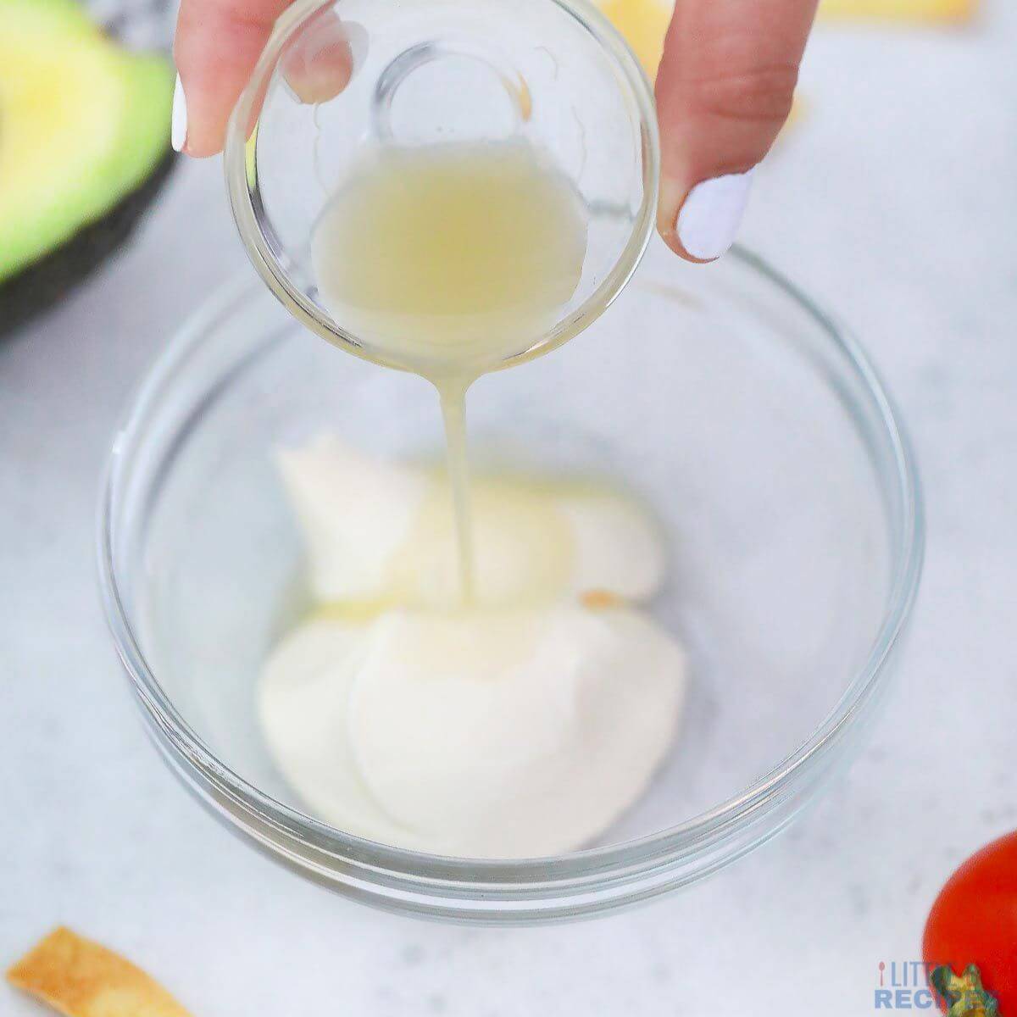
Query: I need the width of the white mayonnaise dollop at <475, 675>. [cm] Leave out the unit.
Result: 6.4
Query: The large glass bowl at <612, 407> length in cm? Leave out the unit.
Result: 13.2
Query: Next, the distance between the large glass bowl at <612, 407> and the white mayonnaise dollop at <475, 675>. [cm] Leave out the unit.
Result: 6.1
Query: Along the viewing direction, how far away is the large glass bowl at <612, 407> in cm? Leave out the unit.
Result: 34.9
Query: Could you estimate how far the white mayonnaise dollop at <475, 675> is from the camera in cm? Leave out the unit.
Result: 31.3
